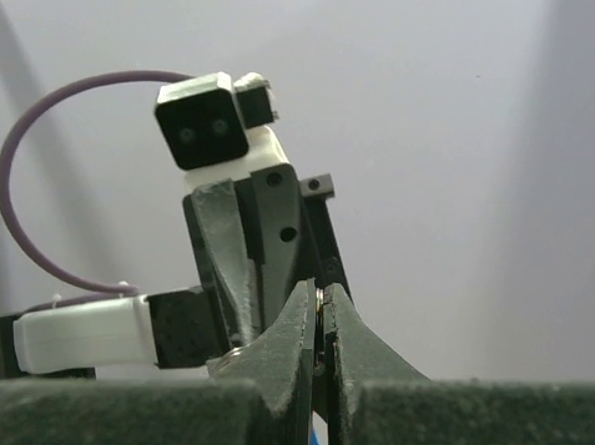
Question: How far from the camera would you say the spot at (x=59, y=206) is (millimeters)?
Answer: 694 millimeters

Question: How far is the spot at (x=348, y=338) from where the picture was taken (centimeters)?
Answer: 9.8 centimeters

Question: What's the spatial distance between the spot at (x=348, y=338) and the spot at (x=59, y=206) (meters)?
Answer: 0.688 meters

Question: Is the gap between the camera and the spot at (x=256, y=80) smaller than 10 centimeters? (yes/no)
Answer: no

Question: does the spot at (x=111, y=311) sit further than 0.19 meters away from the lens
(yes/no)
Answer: yes

